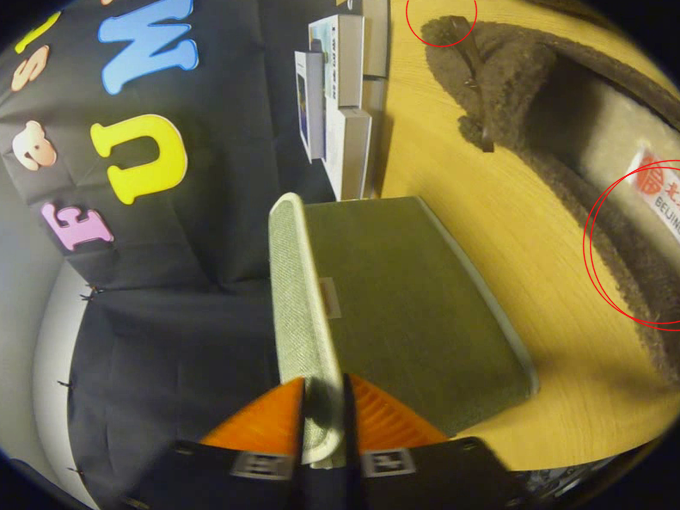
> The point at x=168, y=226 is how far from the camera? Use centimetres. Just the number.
90.6
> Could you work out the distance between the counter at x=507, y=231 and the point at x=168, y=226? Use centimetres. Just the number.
104.6
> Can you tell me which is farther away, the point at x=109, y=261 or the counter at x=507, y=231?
point at x=109, y=261
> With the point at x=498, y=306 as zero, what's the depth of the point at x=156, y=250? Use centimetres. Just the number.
77.0
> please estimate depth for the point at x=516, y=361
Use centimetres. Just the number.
17.1
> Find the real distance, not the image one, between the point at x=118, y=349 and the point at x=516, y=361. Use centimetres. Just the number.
130.9
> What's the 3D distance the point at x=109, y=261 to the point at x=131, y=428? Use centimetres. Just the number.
83.8
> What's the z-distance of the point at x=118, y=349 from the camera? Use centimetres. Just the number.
84.7
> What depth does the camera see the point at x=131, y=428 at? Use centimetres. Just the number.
61.5
